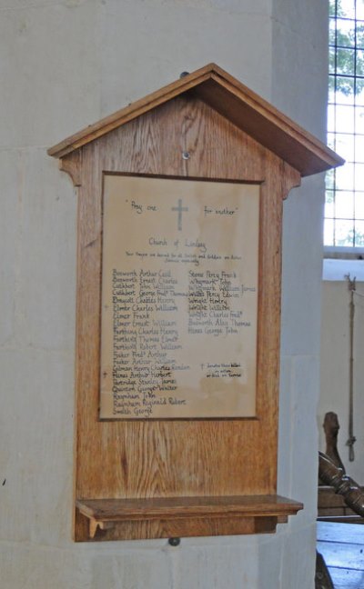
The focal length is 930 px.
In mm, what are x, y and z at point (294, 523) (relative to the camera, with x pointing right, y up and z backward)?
(332, -676, -2744)

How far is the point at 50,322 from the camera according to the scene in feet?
8.27

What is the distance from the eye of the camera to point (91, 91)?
251cm

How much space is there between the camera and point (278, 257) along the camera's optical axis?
249cm

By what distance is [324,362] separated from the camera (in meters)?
6.07

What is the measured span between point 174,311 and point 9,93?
2.52 ft

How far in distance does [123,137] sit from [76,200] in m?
0.24

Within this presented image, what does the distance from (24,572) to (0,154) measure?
3.76ft

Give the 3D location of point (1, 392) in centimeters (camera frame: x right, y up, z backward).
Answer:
(-49, -27, -254)

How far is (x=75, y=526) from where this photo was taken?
2369mm

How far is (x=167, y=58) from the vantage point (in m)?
2.56

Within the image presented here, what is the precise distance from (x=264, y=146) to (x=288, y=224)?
1.03ft

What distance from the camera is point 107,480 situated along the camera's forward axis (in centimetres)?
236

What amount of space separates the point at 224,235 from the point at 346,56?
15.3 ft

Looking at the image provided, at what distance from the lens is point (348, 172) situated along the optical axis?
263 inches

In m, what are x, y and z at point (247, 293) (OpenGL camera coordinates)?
(0.17, 0.00, -2.47)

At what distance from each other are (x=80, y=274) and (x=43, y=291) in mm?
212

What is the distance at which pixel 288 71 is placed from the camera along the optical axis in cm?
272
